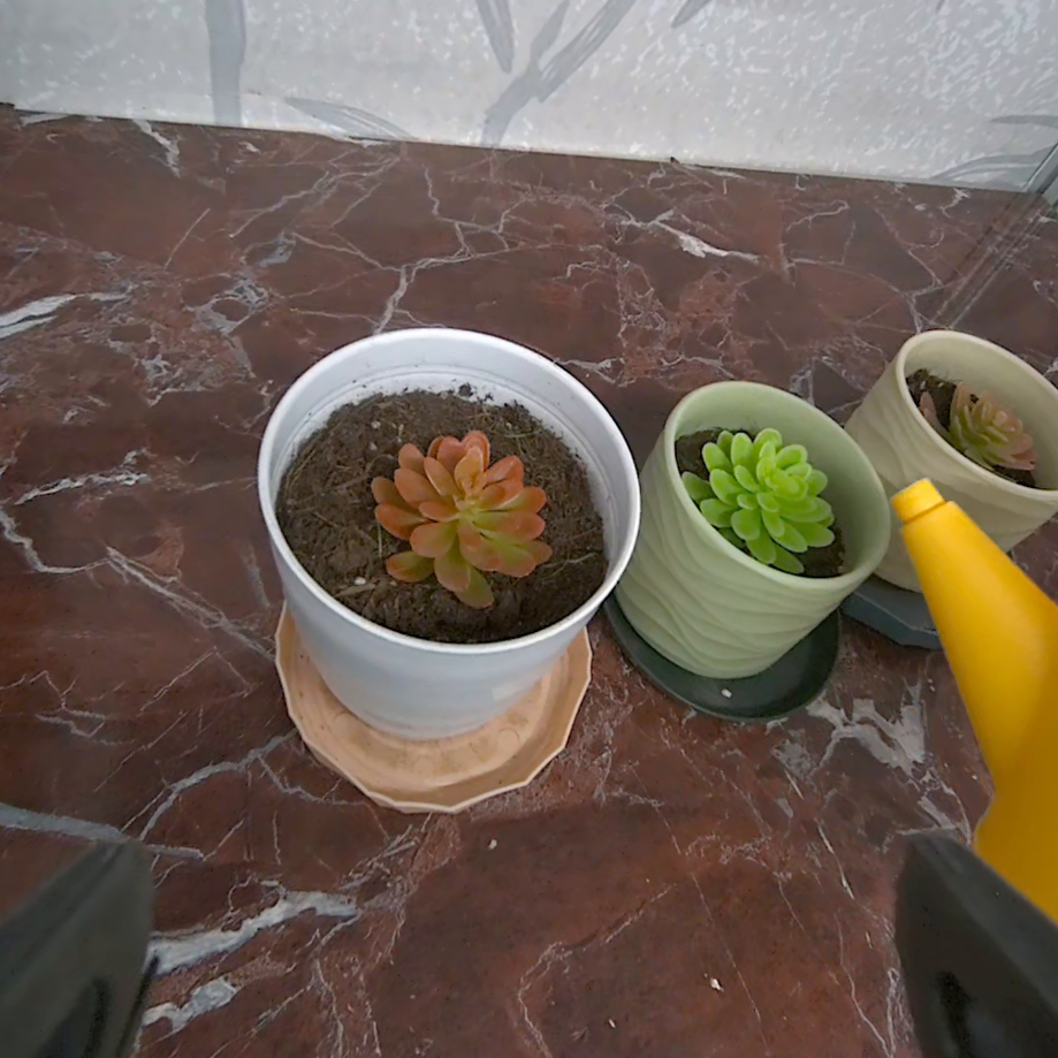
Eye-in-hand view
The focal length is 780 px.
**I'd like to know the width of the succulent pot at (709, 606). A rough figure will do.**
About 129 millimeters

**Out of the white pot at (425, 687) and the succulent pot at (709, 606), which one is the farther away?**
The succulent pot

